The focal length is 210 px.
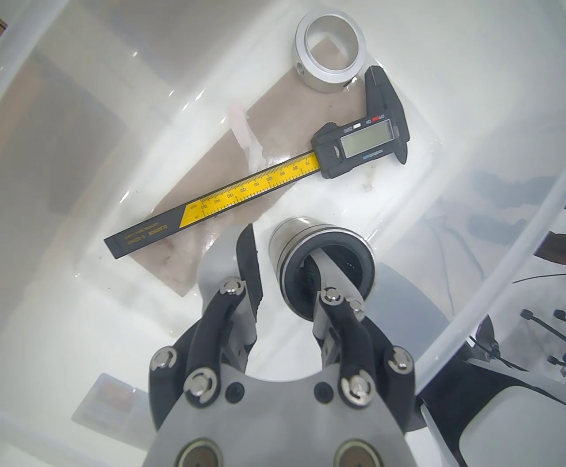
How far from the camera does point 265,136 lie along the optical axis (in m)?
0.15

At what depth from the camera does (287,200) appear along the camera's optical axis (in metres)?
0.16

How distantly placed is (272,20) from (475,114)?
0.18 meters

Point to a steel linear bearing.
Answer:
[285, 243]

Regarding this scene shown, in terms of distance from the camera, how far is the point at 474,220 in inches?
7.39

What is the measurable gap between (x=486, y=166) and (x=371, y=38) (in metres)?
0.15

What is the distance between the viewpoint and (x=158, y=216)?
0.463 ft

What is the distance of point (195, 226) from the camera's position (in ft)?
0.50

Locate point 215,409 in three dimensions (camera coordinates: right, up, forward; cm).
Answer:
(-1.7, -4.5, 5.5)

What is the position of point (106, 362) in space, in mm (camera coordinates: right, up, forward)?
(-141, -98, 164)

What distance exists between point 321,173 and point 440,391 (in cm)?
72.0

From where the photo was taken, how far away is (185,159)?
144mm

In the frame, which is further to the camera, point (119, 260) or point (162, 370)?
point (119, 260)

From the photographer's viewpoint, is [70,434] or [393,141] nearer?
[393,141]

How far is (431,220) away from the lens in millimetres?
181

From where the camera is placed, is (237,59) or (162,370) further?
(237,59)

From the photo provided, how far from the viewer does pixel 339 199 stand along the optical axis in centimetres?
16.5

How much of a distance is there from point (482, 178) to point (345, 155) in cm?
14.4

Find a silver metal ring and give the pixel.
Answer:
[329,53]
